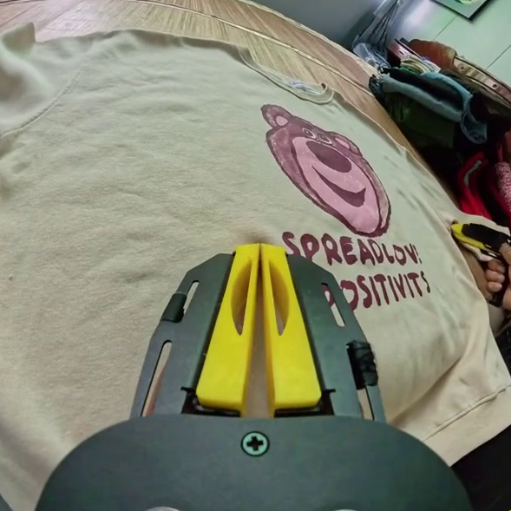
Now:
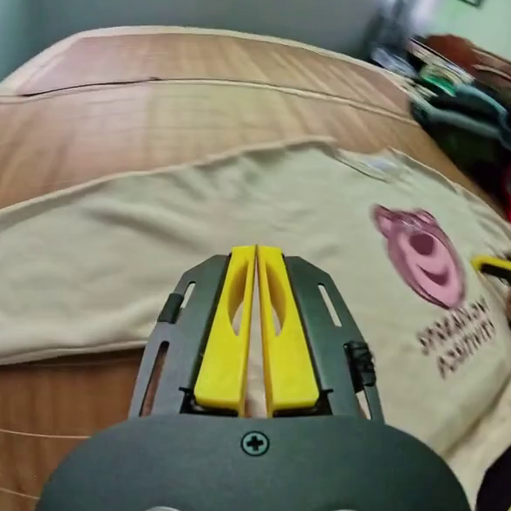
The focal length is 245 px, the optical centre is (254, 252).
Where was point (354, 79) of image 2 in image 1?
[316, 45]
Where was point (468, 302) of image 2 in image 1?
[392, 241]
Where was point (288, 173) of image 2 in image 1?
[173, 54]
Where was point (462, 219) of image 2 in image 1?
[399, 170]
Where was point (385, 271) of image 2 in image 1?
[254, 150]
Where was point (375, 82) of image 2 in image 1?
[339, 57]
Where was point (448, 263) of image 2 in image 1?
[366, 188]
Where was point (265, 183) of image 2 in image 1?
[140, 55]
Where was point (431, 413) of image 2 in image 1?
hidden
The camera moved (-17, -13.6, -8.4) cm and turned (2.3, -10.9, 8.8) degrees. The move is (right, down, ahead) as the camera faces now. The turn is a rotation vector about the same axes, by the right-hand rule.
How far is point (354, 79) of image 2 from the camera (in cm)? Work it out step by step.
In image 1: (316, 45)
Lens distortion: too large to triangulate
Depth by eye ≈ 92.9 cm
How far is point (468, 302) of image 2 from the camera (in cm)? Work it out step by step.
In image 1: (392, 241)
Lens distortion: too large to triangulate
Depth by eye ≈ 35.8 cm
